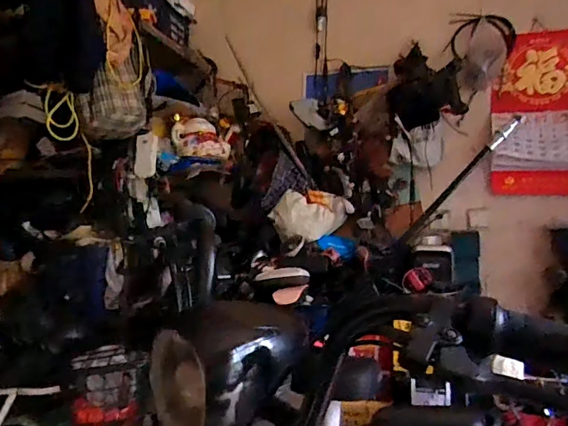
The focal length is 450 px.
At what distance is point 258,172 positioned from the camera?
2011 mm

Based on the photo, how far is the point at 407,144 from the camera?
5.831ft

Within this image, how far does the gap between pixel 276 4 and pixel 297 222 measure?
3.538ft

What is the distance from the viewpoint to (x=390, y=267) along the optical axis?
1873 mm

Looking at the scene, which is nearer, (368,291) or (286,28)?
(368,291)

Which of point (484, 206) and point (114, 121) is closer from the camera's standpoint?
point (114, 121)

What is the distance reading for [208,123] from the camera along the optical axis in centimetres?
208.7

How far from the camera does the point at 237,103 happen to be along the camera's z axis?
2286 millimetres

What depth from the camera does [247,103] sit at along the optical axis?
6.947 ft

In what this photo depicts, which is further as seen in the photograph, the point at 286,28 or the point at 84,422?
the point at 286,28

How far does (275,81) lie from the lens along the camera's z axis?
214.8cm

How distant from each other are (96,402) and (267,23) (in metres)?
1.70

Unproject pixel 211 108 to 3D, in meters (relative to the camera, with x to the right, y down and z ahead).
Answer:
(-0.346, -0.503, 2.207)

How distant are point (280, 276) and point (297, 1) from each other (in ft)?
4.35

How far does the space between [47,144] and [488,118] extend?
194.1 centimetres

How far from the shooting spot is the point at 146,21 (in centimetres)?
188.7

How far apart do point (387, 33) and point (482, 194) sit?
82.7cm

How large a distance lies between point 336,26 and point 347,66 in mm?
202

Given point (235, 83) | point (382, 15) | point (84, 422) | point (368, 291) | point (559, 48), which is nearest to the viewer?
point (84, 422)

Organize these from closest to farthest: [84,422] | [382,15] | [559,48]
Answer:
[84,422] < [559,48] < [382,15]

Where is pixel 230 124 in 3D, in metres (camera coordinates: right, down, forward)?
(-0.250, -0.423, 2.170)

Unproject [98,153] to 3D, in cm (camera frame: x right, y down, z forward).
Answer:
(-73.1, -23.6, 184.2)

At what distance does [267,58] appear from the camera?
7.033 feet
